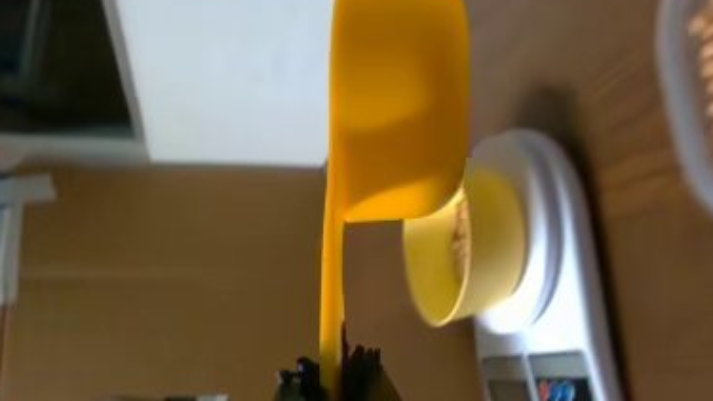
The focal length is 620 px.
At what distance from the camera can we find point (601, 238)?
1.283 ft

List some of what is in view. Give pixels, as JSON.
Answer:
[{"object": "pale yellow bowl", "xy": [443, 289]}, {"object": "yellow scoop", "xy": [402, 80]}]

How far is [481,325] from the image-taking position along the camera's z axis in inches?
19.54

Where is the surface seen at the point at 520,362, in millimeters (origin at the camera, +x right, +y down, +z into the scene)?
(114, 114, 443)

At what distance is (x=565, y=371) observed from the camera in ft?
1.290

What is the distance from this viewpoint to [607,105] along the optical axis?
38.8cm

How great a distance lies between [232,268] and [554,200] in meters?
0.877

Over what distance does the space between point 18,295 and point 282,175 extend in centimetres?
54.3

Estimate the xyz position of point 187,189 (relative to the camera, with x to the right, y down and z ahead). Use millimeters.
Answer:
(-337, -23, 1206)

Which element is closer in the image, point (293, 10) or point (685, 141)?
point (685, 141)

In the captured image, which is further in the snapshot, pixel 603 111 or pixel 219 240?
pixel 219 240

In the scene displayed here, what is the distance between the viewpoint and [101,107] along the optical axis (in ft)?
3.961

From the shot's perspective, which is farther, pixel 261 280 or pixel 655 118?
pixel 261 280

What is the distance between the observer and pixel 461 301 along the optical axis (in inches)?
15.36

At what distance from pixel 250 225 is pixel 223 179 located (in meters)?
0.108

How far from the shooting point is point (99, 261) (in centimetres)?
112.8

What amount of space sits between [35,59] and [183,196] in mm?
410

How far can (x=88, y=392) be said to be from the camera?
1.060 meters
